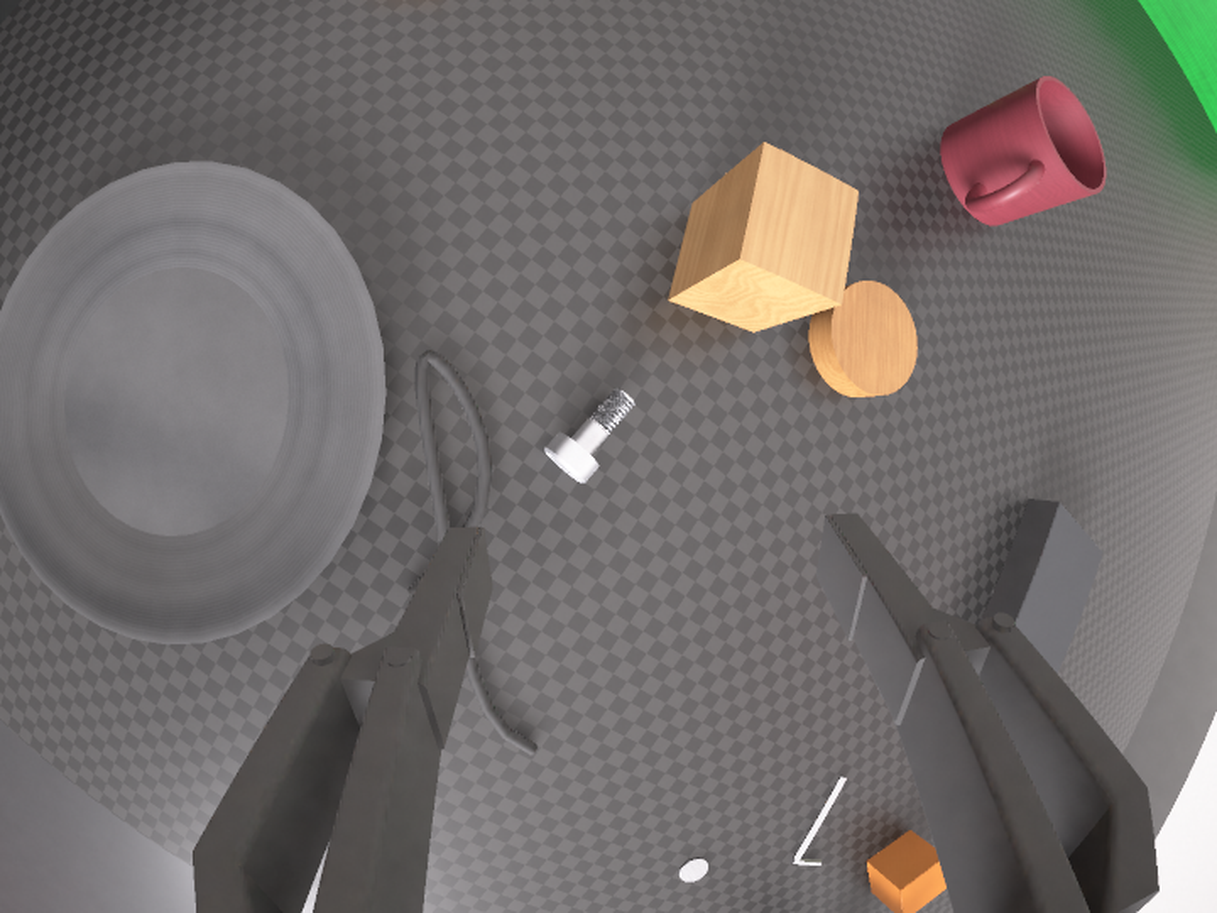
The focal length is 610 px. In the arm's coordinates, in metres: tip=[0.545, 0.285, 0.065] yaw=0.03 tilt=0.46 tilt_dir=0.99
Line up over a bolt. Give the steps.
Bolt: pixel (589, 437)
Going straight down, the gripper lands at: (558, 502)
Gap right in the picture ≈ 0.011 m
Gap up in the picture ≈ 0.029 m
Picture right, in the arm's axes = (cos(yaw), sin(yaw)) = (cos(0.03), sin(0.03)) = (1.000, 0.030)
Picture up, in the arm's axes = (-sin(yaw), cos(yaw)) = (-0.030, 1.000)
Move = gap right × picture right + gap up × picture up = 0.011 × (1.000, 0.030) + 0.029 × (-0.030, 1.000) = (0.010, 0.029) m
New position = tip + move = (0.545, 0.285) + (0.010, 0.029) = (0.555, 0.314) m
Length of the move = √(0.010² + 0.029²) = 0.031 m
Already lined up (within 0.02 m)? 0.031 ≥ 0.02, so no
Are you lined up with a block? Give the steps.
Block: pixel (766, 242)
Going straight down, the gripper lands at: (558, 502)
Gap right in the picture ≈ 0.068 m
Gap up in the picture ≈ 0.100 m
Picture right, in the arm's axes = (cos(yaw), sin(yaw)) = (cos(0.03), sin(0.03)) = (1.000, 0.030)
Picture up, in the arm's axes = (-sin(yaw), cos(yaw)) = (-0.030, 1.000)
Move = gap right × picture right + gap up × picture up = 0.068 × (1.000, 0.030) + 0.100 × (-0.030, 1.000) = (0.065, 0.102) m
New position = tip + move = (0.545, 0.285) + (0.065, 0.102) = (0.610, 0.387) m
Length of the move = √(0.065² + 0.102²) = 0.121 m
Lined up (within 0.02 m)? 0.121 ≥ 0.02, so no
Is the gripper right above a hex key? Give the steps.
Hex key: pixel (817, 825)
Going straight down, the gripper lands at: (558, 502)
Gap right in the picture ≈ 0.150 m
Gap up in the picture ≈ -0.216 m
Picture right, in the arm's axes = (cos(yaw), sin(yaw)) = (cos(0.03), sin(0.03)) = (1.000, 0.030)
Picture up, in the arm's axes = (-sin(yaw), cos(yaw)) = (-0.030, 1.000)
Move = gap right × picture right + gap up × picture up = 0.150 × (1.000, 0.030) + (-0.216) × (-0.030, 1.000) = (0.156, -0.211) m
New position = tip + move = (0.545, 0.285) + (0.156, -0.211) = (0.701, 0.074) m
Length of the move = √(0.156² + (-0.211)²) = 0.262 m
Lined up (within 0.02 m)? 0.262 ≥ 0.02, so no
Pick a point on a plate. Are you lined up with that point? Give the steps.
Plate: pixel (186, 403)
Going straight down, the gripper lands at: (558, 502)
Gap right in the picture ≈ -0.168 m
Gap up in the picture ≈ 0.051 m
Picture right, in the arm's axes = (cos(yaw), sin(yaw)) = (cos(0.03), sin(0.03)) = (1.000, 0.030)
Picture up, in the arm's axes = (-sin(yaw), cos(yaw)) = (-0.030, 1.000)
Move = gap right × picture right + gap up × picture up = -0.168 × (1.000, 0.030) + 0.051 × (-0.030, 1.000) = (-0.170, 0.046) m
New position = tip + move = (0.545, 0.285) + (-0.170, 0.046) = (0.375, 0.331) m
Length of the move = √((-0.170)² + 0.046²) = 0.176 m
Lined up (within 0.02 m)? 0.176 ≥ 0.02, so no
